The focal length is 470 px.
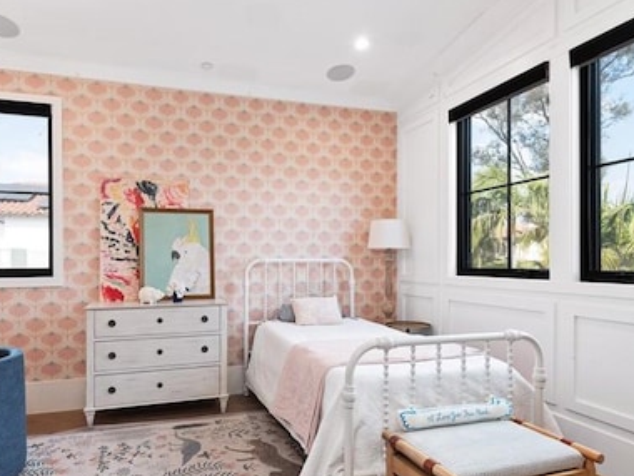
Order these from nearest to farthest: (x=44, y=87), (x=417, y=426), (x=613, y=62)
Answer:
1. (x=417, y=426)
2. (x=613, y=62)
3. (x=44, y=87)

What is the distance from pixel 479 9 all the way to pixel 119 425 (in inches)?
151

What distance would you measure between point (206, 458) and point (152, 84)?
2.94 meters

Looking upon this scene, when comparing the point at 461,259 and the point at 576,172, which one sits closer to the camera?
the point at 576,172

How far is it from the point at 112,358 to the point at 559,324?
2.97 metres

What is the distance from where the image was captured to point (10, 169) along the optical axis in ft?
11.5

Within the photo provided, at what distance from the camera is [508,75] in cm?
350

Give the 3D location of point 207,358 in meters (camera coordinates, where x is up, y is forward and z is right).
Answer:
(-0.94, 3.50, -0.85)

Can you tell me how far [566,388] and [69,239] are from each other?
3646 millimetres

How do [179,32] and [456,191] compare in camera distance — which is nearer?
[179,32]

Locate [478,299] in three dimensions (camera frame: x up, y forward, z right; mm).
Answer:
(-478, 3648, 1192)

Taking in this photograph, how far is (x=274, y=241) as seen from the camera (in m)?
4.25

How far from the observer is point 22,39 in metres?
3.29

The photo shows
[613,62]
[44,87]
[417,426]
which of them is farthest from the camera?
[44,87]

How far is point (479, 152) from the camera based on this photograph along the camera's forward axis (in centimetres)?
397

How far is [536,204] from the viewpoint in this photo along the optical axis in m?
3.39

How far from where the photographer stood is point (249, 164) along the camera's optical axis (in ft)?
13.8

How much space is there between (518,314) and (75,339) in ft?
10.9

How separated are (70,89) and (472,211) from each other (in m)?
3.40

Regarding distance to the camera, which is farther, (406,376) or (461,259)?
(461,259)

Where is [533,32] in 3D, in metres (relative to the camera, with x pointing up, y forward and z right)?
(1.32, 3.30, 1.38)

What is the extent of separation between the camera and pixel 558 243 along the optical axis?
3.05 meters

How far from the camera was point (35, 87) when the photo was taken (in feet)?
11.5
